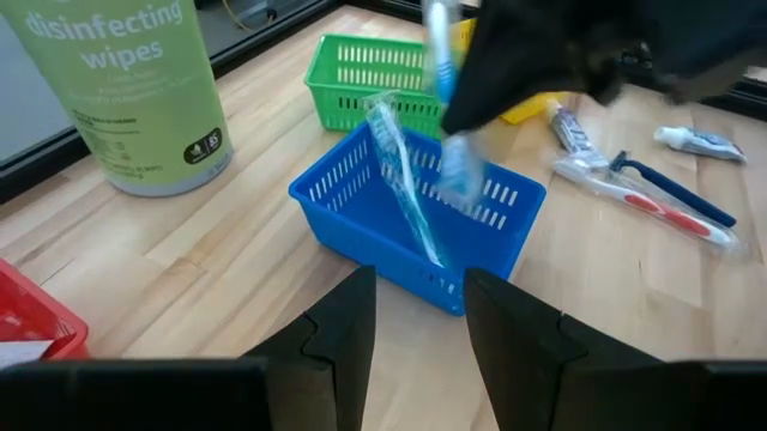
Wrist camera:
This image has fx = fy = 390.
Question: Would a sideways shift to the camera's left take the gripper away from or toward the tall pale-green wipes canister?
A: toward
B: away from
Answer: A: toward

Question: Which direction, right or left, would a camera pan that heads toward the red basket at pixel (x=52, y=319)?
A: right
B: left
Answer: B: left

